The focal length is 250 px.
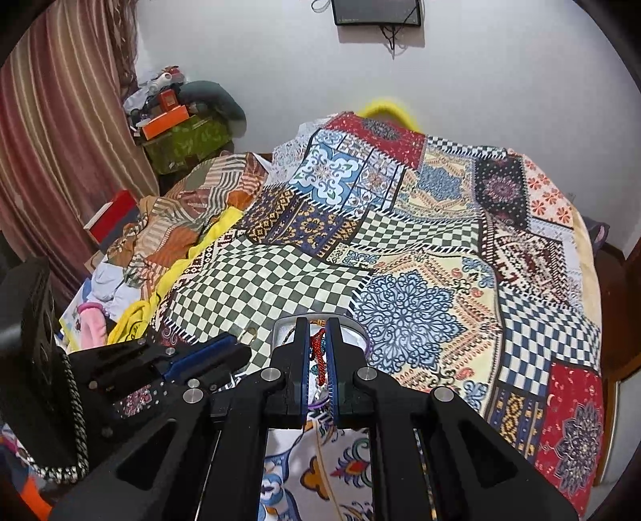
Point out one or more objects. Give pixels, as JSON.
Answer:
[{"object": "red braided cord", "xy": [319, 348]}]

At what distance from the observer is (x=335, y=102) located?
3.669 feet

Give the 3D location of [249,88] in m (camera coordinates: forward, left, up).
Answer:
(1.190, 0.380, 1.070)

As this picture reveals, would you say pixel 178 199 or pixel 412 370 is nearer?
pixel 412 370

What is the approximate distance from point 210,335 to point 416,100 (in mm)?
1284

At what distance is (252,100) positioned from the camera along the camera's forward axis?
1.253m

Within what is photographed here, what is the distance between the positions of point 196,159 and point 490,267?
1.196 m

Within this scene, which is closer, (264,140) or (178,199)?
(178,199)

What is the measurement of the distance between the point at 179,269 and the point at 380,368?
0.375 m

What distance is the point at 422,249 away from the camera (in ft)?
1.035

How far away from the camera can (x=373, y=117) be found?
108.1 cm

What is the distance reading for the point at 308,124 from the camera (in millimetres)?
576

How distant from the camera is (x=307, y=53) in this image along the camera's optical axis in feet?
3.058

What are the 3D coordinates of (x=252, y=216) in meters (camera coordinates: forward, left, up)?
(0.481, 0.119, 0.097)

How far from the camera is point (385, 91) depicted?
3.197 ft

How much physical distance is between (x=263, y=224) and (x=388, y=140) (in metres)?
0.383

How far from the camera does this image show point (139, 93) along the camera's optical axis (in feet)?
3.555

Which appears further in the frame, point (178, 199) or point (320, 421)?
point (178, 199)
